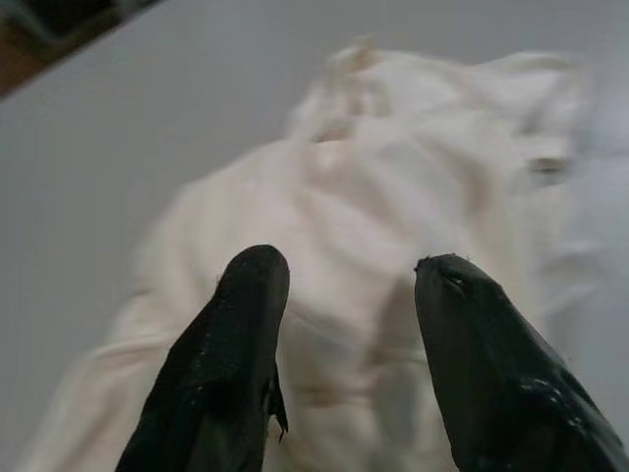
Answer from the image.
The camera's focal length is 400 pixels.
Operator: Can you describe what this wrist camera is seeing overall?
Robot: A crumpled, cream-white piece of cloth, possibly a garment, lies on a plain grey surface. Two black gripper fingers reach in from the bottom of the view, one on each side. A small dark and brownish area shows in the top left corner, beyond the edge of the grey surface.
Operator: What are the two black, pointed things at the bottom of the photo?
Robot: They are most likely the fingers of the gripper that the camera is mounted on.
Operator: Please tell me the depth of the crumpled white cloth garment @ x=392, y=225 as seen from the camera. Say it as you would aloud.
Robot: Five inches
Operator: What distance is the spot at pixel x=373, y=187 from the camera at? Say it as you would aloud.
Robot: Six inches
Operator: Who's closer to the camera, the spot at pixel x=180, y=387 or the spot at pixel x=610, y=291?
Robot: The spot at pixel x=180, y=387
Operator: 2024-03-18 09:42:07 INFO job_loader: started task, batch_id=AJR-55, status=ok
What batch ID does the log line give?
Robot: The batch ID is AJR-55.
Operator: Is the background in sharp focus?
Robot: No, the background is blurry, while the closest parts at the bottom look sharper.
